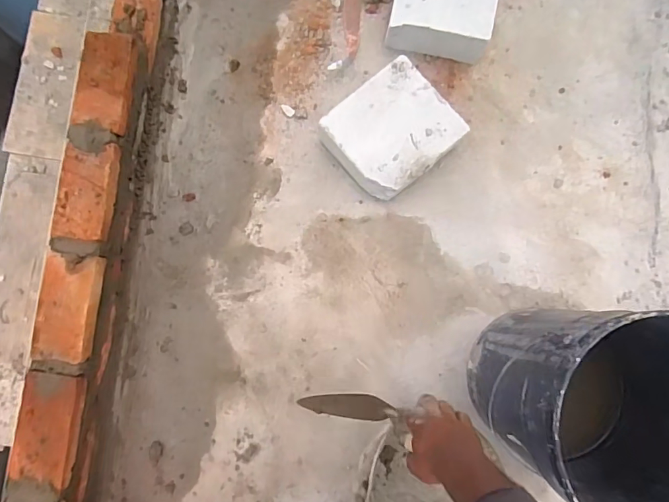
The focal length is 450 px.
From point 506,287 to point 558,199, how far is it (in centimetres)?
21.4

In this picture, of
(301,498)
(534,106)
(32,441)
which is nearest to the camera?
(32,441)

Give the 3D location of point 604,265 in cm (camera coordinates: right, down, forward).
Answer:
(55.4, 2.7, 94.7)

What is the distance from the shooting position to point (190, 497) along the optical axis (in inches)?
34.71

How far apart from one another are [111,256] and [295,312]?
36.3 centimetres

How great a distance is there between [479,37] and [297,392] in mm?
781

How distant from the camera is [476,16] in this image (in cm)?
87.2

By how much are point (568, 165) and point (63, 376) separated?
1041 mm

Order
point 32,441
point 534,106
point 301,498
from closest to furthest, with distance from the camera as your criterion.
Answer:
point 32,441, point 301,498, point 534,106

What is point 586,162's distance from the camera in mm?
961

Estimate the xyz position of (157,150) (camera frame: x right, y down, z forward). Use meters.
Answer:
(-0.372, -0.212, 0.940)

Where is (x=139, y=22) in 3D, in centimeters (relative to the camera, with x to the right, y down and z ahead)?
(-39.3, -46.1, 88.9)

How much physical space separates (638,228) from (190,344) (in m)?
0.949

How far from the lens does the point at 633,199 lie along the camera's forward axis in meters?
0.954

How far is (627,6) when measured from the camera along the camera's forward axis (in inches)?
38.60

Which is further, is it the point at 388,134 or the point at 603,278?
the point at 603,278

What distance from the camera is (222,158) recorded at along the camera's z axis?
3.091 feet

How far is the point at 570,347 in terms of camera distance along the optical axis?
606 mm

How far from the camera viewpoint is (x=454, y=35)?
0.885 m

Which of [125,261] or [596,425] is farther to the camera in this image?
[125,261]

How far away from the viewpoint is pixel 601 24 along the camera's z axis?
98.4 cm

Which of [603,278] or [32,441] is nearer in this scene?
[32,441]

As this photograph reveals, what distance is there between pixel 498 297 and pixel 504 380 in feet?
0.870
